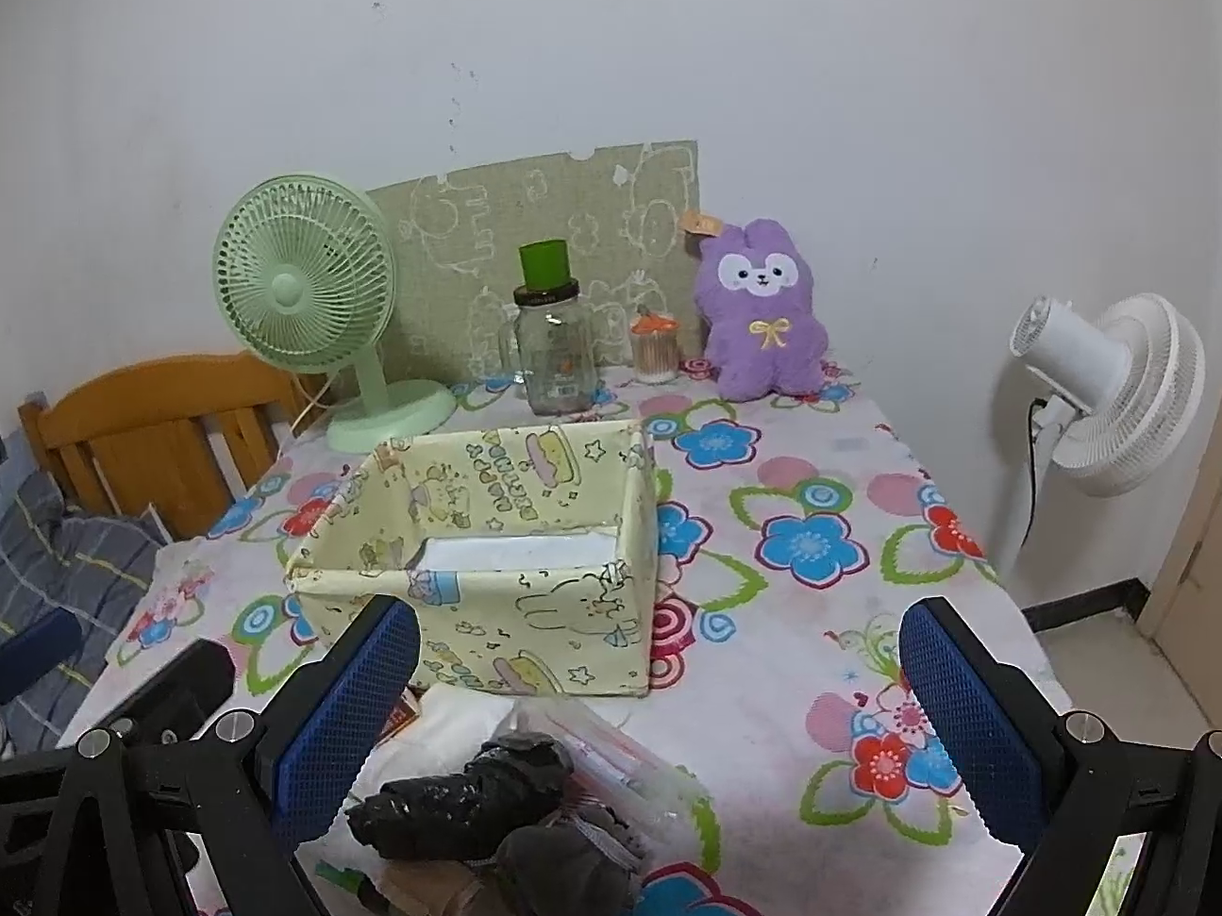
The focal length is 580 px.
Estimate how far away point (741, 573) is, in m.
0.39
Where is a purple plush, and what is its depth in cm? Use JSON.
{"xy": [754, 285], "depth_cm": 62.0}
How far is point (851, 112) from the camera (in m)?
0.62
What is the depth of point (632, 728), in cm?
28.4
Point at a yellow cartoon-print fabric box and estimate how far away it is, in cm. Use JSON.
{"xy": [508, 622], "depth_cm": 27.3}
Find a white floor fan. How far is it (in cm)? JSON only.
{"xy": [1126, 374], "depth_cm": 55.7}
